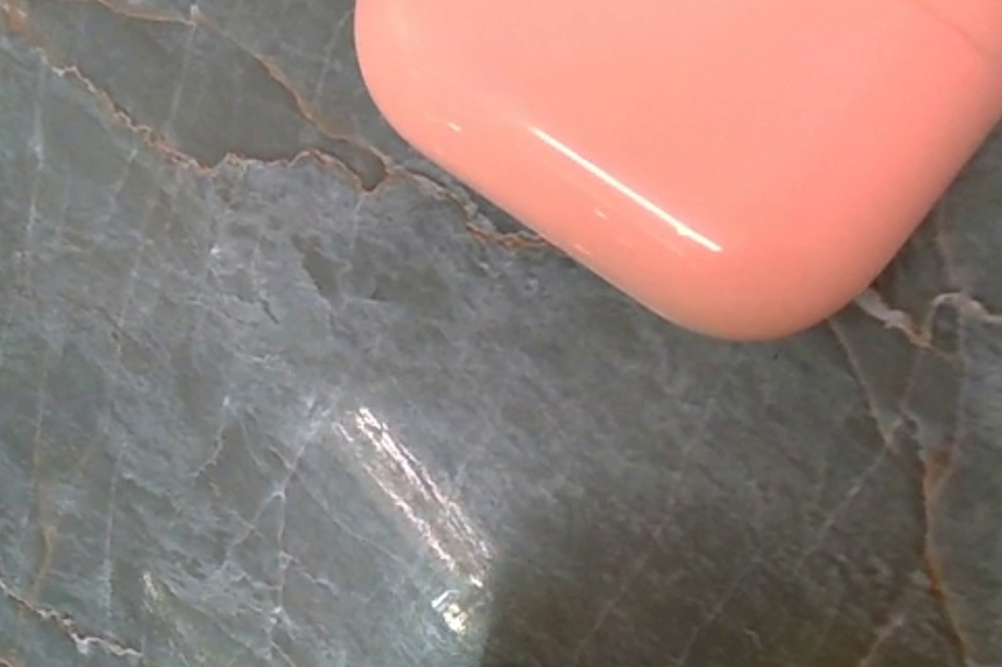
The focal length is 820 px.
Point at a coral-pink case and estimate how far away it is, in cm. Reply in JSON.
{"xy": [728, 131], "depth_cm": 6.7}
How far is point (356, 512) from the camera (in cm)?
10.7
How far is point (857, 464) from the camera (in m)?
0.084
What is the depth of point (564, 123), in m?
0.072
